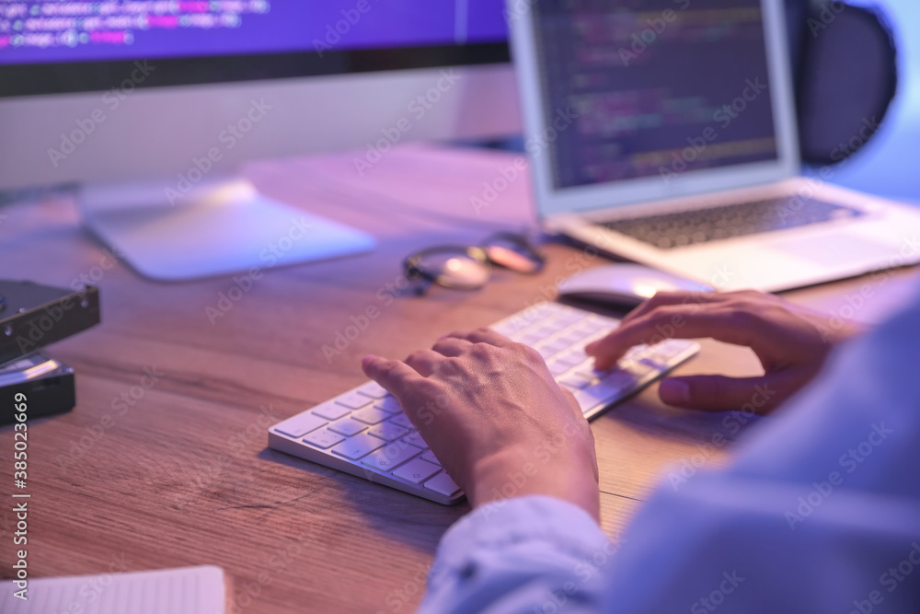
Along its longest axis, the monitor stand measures 0.225 metres.
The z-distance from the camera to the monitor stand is 0.937 metres.
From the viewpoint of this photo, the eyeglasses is 0.885 metres away.
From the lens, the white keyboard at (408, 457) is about 0.616 metres away.
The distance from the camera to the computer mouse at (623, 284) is 0.814 metres.
